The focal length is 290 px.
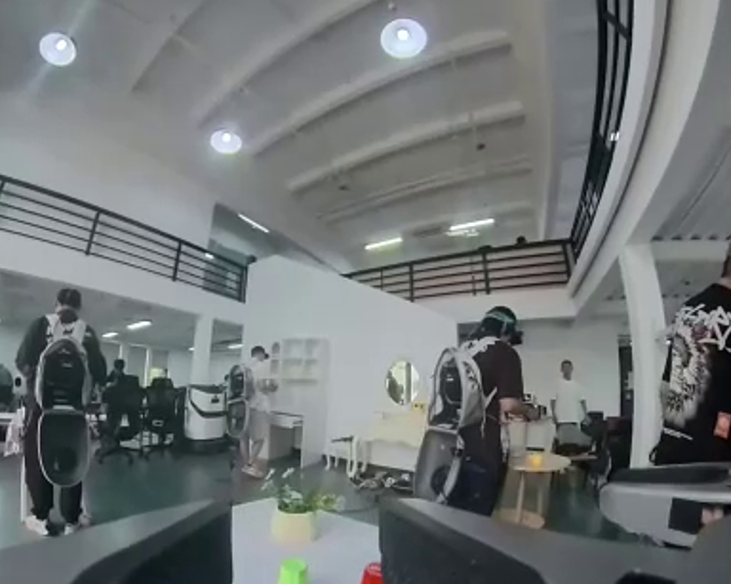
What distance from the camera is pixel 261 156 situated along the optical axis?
5.79m

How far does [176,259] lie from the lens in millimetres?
4282

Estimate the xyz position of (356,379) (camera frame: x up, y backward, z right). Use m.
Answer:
(-1.209, -3.913, -0.099)

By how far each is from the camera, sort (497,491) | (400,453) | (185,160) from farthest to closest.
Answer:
(185,160)
(400,453)
(497,491)

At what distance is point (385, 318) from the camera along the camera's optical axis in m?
4.13

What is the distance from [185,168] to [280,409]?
15.123 ft

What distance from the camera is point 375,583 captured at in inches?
13.76

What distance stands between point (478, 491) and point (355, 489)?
1.97 meters

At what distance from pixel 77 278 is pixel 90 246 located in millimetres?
532

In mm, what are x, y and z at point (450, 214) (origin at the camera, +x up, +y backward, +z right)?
(1843, -6934, 1980)

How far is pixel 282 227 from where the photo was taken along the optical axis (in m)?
6.37

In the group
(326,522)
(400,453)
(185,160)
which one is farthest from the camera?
(185,160)

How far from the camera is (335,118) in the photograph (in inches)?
205.85

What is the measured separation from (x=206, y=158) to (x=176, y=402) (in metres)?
4.53

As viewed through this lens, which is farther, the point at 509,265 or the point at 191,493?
the point at 509,265

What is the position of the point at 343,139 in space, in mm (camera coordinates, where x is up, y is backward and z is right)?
(3033, -5662, -348)

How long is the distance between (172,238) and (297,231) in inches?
117.60

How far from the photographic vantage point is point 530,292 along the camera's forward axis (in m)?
4.85

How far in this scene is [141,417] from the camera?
282.5 cm

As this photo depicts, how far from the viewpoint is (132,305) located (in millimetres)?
3614

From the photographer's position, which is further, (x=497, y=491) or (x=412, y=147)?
(x=412, y=147)

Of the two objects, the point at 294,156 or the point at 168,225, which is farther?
the point at 294,156

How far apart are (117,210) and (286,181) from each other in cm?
373.3
